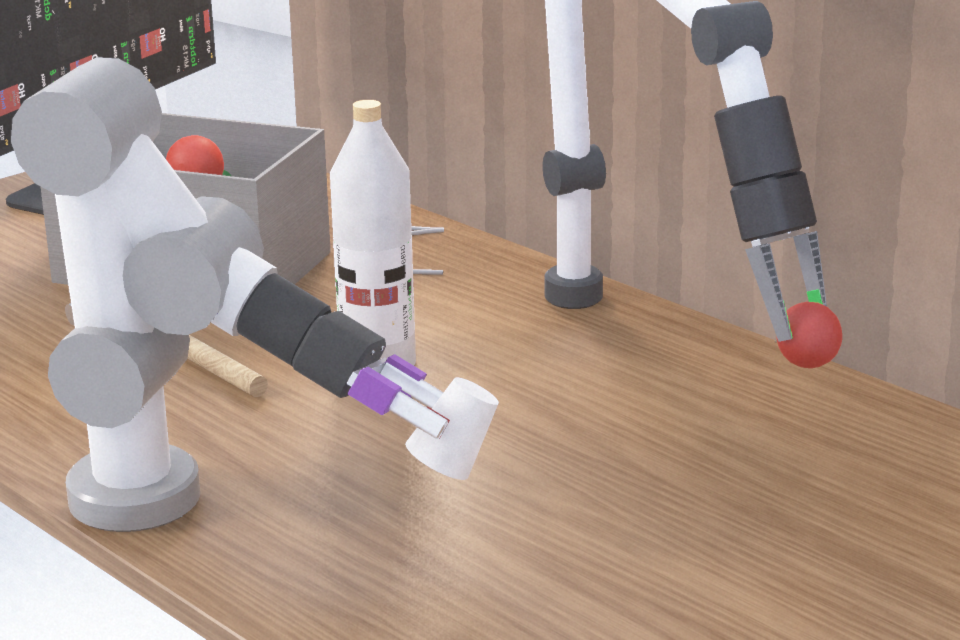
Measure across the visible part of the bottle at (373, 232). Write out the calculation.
True span: about 8.6 cm
Edges: (333, 234), (411, 232)
Span in pixels = sqrt((411 - 333)^2 + (234 - 232)^2) = 78 px
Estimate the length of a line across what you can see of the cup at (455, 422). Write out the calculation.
True span: about 8.8 cm
Edges: (433, 468), (475, 384)
Span in pixels = sqrt((475 - 433)^2 + (468 - 384)^2) = 94 px
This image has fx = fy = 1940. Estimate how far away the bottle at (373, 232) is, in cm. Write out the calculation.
Depth = focal length * true span / span in pixels = 1940 * 8.6 / 78 = 213.9 cm
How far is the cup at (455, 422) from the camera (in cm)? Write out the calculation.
Depth = focal length * true span / span in pixels = 1940 * 8.8 / 94 = 181.6 cm
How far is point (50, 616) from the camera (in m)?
3.316
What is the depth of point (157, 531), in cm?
190.0
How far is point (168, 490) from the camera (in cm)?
190.3
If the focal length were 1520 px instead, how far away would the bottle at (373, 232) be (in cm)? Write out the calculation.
Depth = focal length * true span / span in pixels = 1520 * 8.6 / 78 = 167.6 cm
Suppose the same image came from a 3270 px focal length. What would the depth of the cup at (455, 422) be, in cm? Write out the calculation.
Depth = focal length * true span / span in pixels = 3270 * 8.8 / 94 = 306.1 cm
